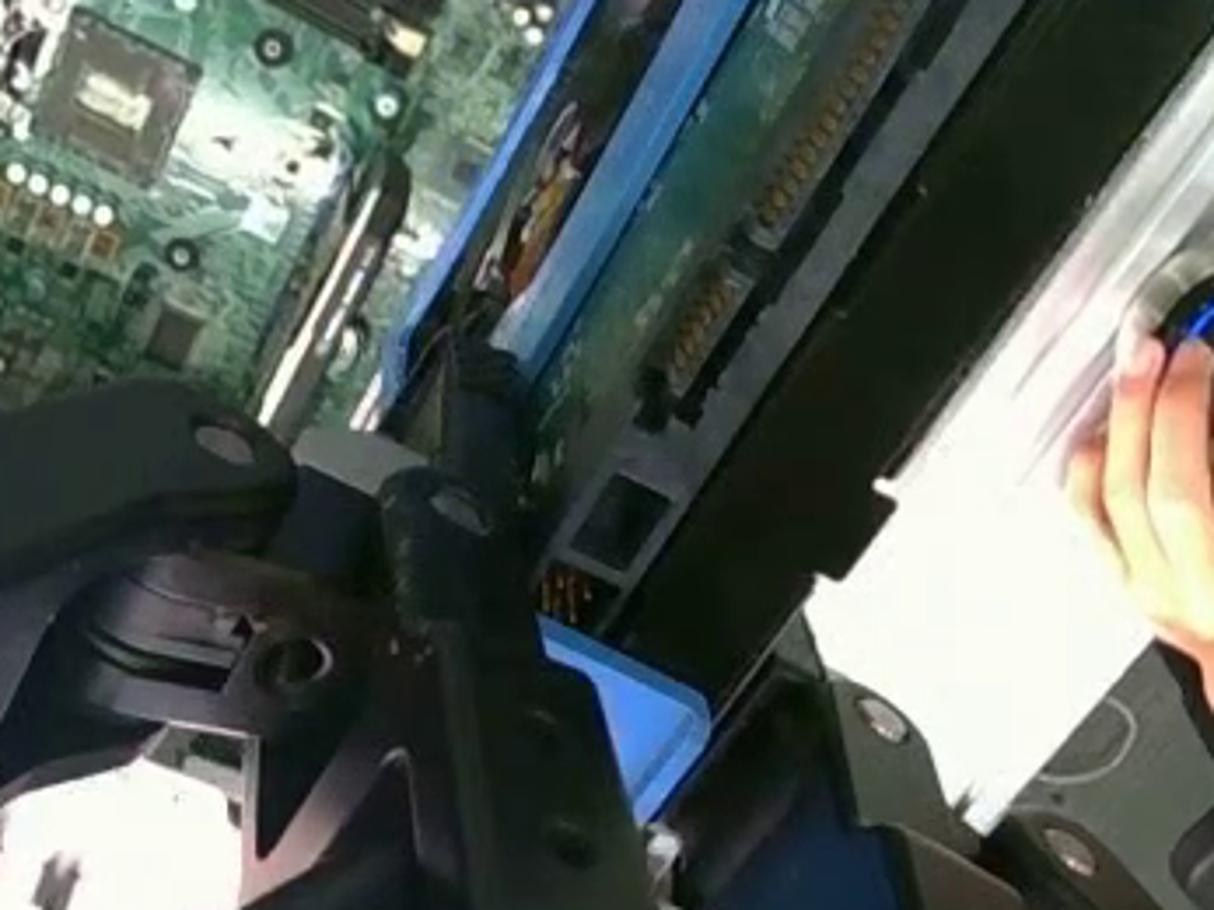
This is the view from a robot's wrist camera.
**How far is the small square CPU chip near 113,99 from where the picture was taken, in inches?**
17.0

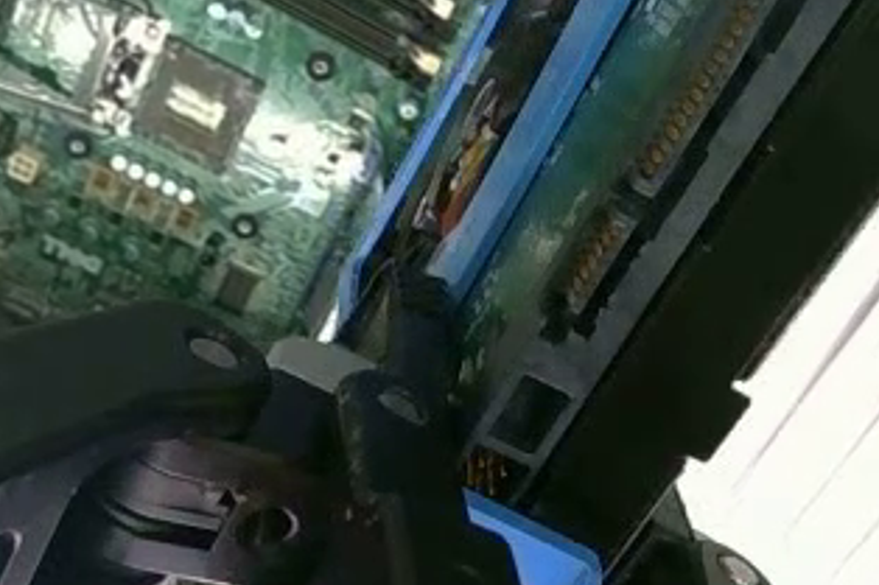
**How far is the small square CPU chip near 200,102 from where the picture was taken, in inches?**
17.5

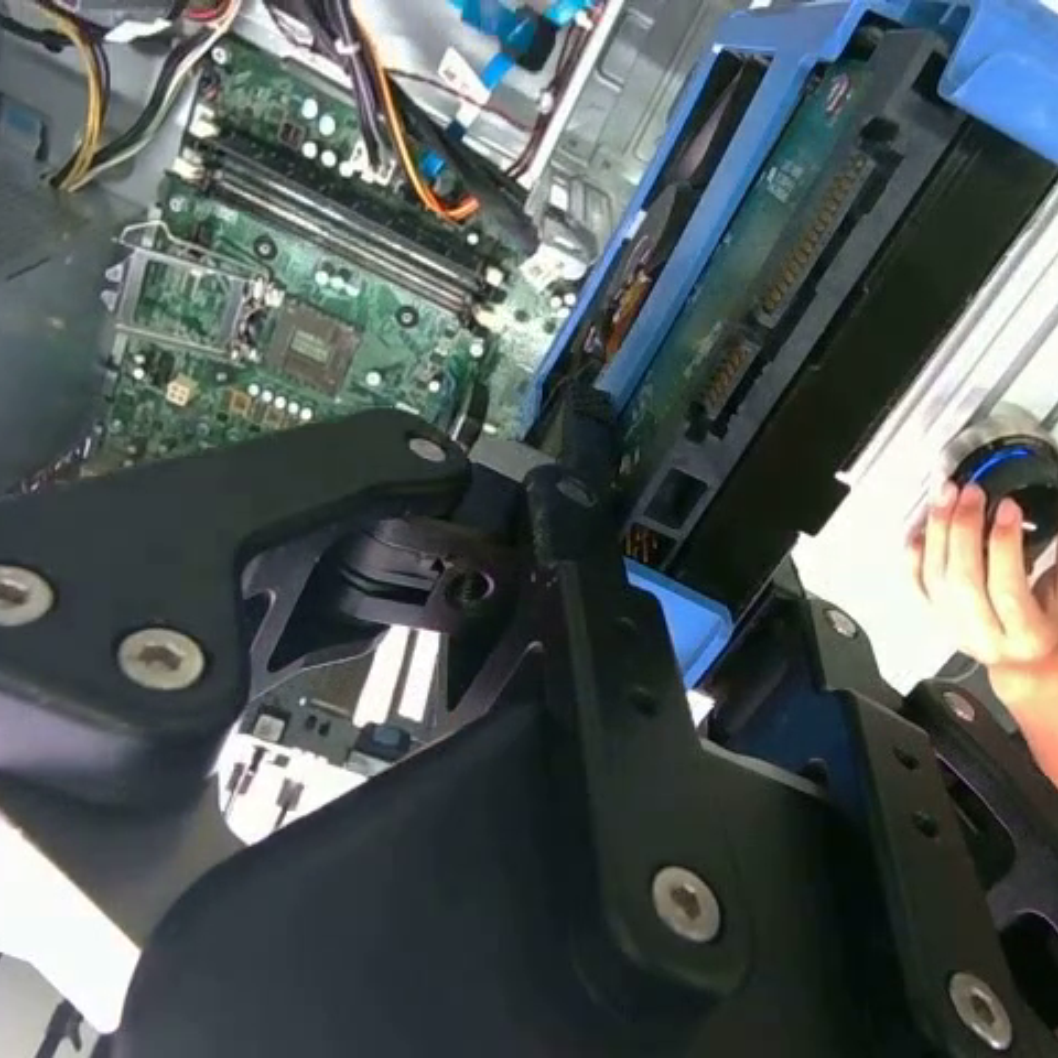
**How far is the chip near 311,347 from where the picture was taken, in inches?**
17.8

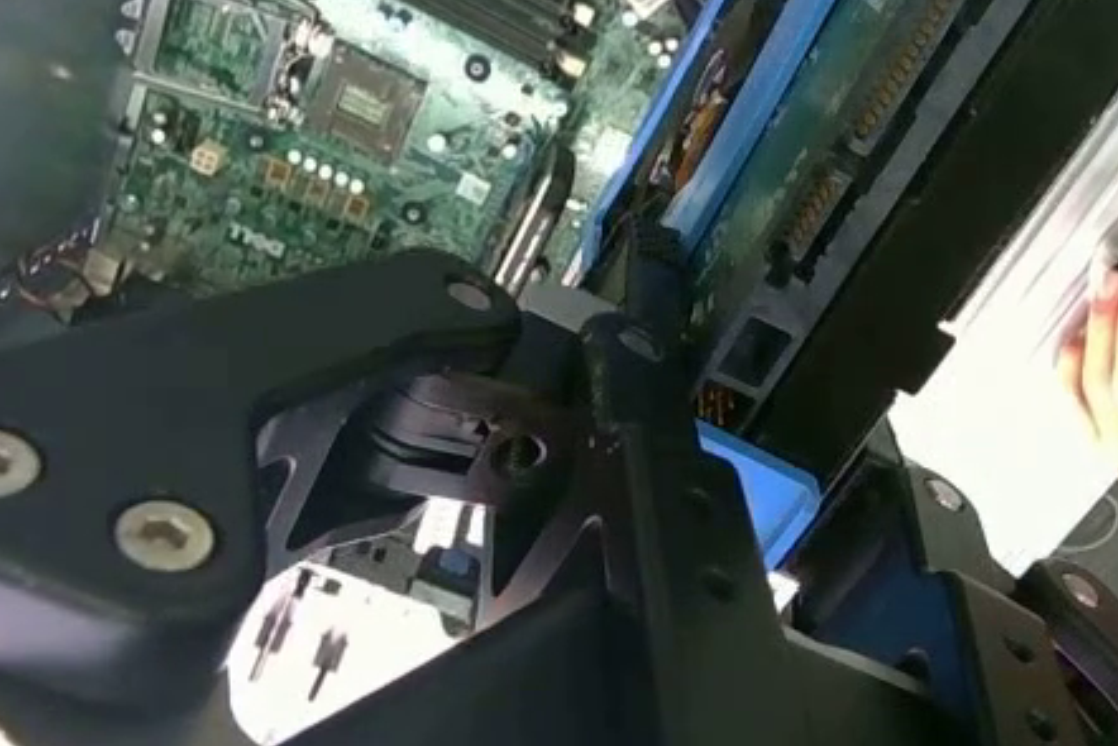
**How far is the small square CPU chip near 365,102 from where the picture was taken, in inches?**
17.1

